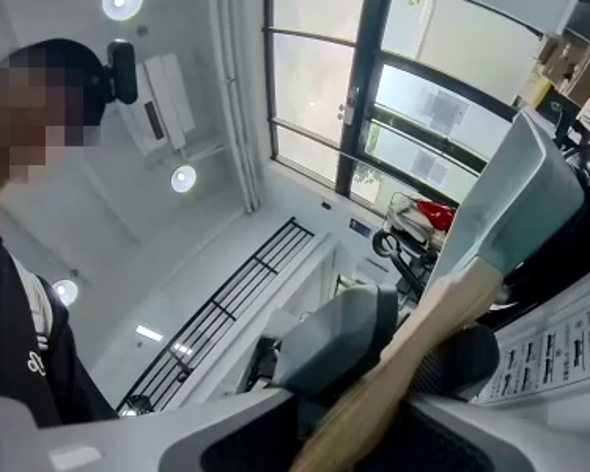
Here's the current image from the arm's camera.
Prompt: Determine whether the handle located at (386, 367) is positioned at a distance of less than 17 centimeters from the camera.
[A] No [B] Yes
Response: B

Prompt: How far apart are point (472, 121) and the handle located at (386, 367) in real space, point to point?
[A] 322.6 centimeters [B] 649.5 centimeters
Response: A

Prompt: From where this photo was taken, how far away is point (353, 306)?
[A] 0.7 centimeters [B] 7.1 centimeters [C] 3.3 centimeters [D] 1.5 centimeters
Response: B

